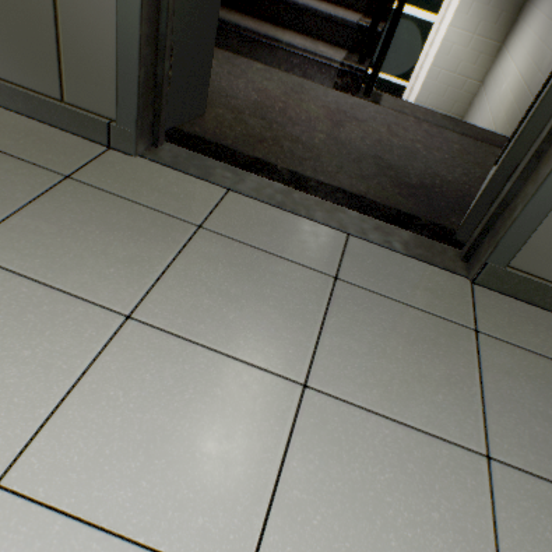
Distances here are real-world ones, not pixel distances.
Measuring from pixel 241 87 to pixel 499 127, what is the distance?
3.58 meters

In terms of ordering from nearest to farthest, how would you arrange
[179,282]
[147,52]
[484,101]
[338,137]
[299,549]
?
[299,549], [179,282], [147,52], [338,137], [484,101]

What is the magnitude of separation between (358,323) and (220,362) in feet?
1.58

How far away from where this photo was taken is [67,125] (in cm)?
181

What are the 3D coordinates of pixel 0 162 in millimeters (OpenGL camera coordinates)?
(-949, 380, -1560)

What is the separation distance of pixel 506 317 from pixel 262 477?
1136mm

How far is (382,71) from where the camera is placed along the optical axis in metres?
7.36

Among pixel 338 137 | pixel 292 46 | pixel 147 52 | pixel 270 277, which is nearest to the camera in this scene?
pixel 270 277

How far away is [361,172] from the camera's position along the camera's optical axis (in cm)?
225

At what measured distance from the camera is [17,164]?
1.58 m

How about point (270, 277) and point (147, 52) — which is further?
point (147, 52)

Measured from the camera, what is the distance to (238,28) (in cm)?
307

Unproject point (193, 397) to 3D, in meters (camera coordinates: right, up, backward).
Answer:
(-0.20, -0.29, -1.03)

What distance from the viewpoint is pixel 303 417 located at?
1.07 m

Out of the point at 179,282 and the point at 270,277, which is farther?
the point at 270,277

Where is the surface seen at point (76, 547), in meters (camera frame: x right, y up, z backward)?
(-0.35, -0.48, -0.73)

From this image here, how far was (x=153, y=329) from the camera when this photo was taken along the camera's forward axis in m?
1.16

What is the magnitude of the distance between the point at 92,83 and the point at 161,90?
245mm

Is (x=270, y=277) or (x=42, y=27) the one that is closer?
(x=270, y=277)

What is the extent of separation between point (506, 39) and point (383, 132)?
5009 mm

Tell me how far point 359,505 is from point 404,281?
2.92 ft

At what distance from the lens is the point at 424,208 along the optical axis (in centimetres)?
212

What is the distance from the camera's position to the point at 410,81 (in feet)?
24.0
